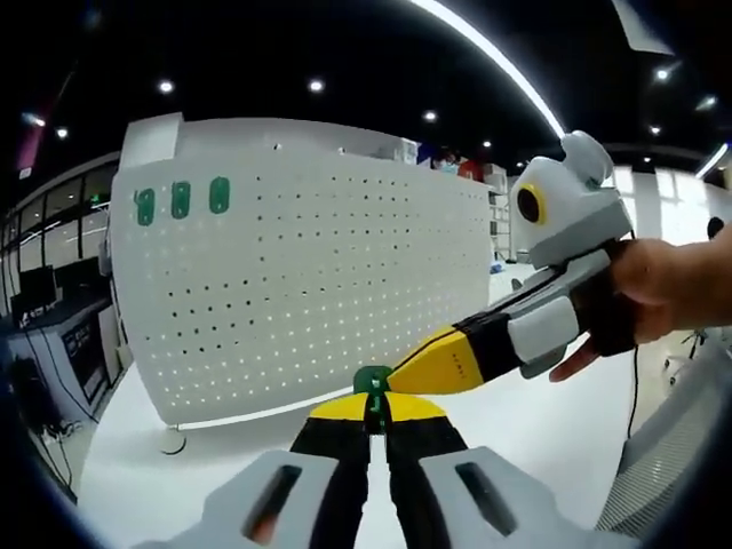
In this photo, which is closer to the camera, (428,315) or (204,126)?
(428,315)

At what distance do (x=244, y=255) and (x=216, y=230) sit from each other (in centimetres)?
4.8

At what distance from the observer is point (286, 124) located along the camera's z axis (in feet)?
7.817

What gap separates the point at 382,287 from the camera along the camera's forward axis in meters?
0.382

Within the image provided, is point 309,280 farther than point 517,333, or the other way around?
point 309,280

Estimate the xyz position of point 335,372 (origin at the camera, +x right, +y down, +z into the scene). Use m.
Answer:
(-0.057, 0.145, 0.357)

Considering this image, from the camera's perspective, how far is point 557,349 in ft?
0.259

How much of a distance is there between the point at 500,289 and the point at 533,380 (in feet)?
2.358

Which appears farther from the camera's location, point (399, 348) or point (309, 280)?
point (399, 348)

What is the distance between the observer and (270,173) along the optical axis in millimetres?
267

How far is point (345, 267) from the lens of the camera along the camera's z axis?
0.343 m

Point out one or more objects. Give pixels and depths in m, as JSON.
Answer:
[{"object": "white perforated mounting plate", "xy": [309, 275], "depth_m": 0.316}, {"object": "white table", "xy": [538, 423], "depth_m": 0.231}]

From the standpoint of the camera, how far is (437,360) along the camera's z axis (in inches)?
4.07

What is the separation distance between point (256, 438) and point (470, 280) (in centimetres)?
50.4

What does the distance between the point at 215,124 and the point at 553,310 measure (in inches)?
125.07

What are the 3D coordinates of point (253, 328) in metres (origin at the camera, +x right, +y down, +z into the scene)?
(-0.154, 0.064, 0.283)

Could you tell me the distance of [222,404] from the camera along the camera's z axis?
0.263m

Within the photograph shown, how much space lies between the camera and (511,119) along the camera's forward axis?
2.774 metres
